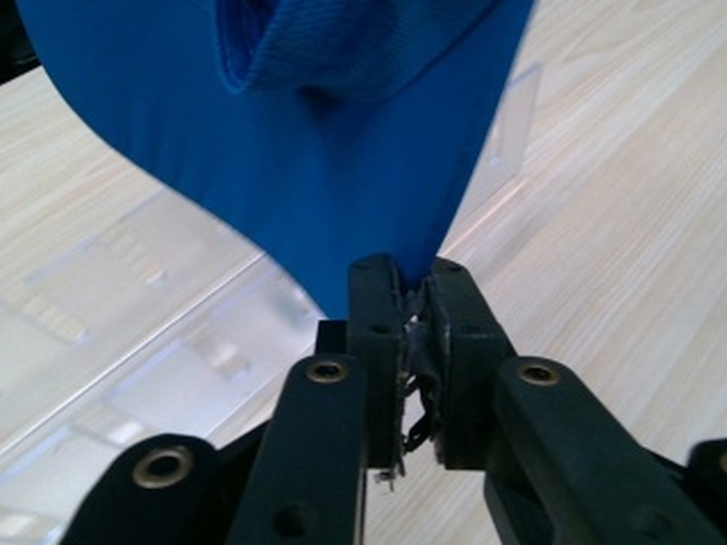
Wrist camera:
Input: If I'm looking through this camera, how far away is the blue fabric near (337,171), in cm? A rough figure will do. Answer in JSON.
Output: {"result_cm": 13}
Input: Tell me the distance between the camera and the spot at (614,398). Use cm. A rough figure will do. Answer in JSON.
Output: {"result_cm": 20}
Input: How far away does the spot at (678,76) sit from the point where this was shot, in cm? A rough figure will do. Answer in JSON.
Output: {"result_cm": 32}
Input: I'd like the distance from the camera to the spot at (235,173). Use cm. A rough figure will do. Answer in JSON.
Output: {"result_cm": 17}
Input: Find the depth of the spot at (491,450). Use cm. A rough figure will do. Answer in JSON.
Output: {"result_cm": 8}
Input: Need depth of the spot at (616,271) from the camera. Use cm. A rough figure will do. Answer in JSON.
Output: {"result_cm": 23}
Input: How far is the spot at (614,398) located from the spot at (235,173), in cm? A rough figure will do. Answer in JSON.
Output: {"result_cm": 17}
Input: Estimate depth: the spot at (112,273). Use cm. A rough figure will do. Answer in JSON.
Output: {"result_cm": 20}
